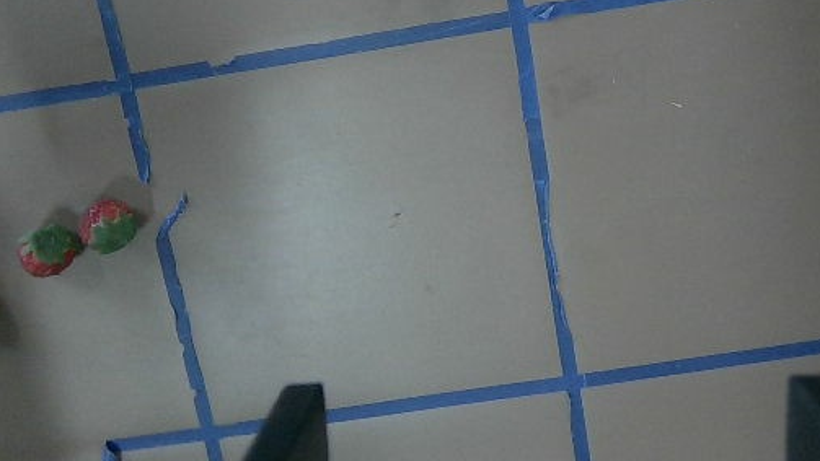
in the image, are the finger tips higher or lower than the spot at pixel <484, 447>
higher
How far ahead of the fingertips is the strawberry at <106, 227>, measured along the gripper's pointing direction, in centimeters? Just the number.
28.0
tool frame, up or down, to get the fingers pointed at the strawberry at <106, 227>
down
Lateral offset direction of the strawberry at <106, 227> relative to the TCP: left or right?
left
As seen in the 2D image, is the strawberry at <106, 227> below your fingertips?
no
